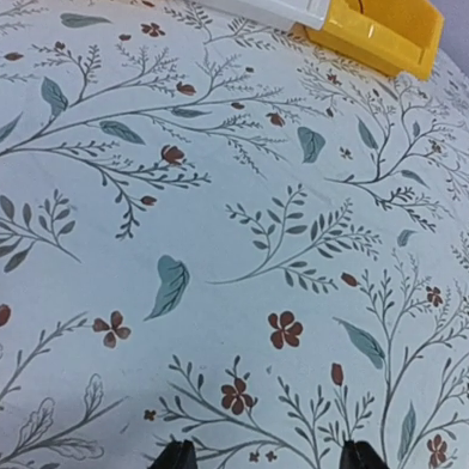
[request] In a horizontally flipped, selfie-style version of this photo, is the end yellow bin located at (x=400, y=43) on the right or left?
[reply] left
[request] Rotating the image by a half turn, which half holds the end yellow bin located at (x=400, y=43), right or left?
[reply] left
